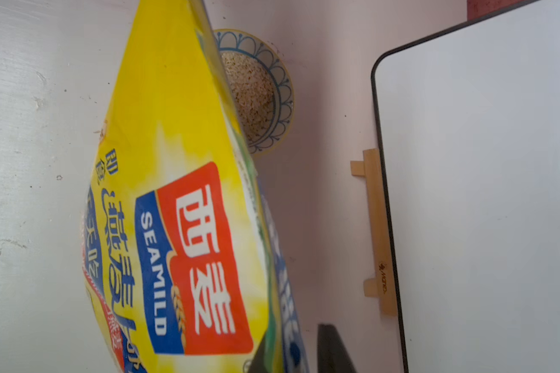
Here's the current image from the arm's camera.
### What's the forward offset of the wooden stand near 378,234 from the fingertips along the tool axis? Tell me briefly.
About 0.226 metres.

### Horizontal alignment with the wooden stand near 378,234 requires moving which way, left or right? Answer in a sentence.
The answer is right.

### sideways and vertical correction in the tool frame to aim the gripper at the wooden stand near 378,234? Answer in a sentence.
You'd move 0.097 metres right and 0.125 metres down.

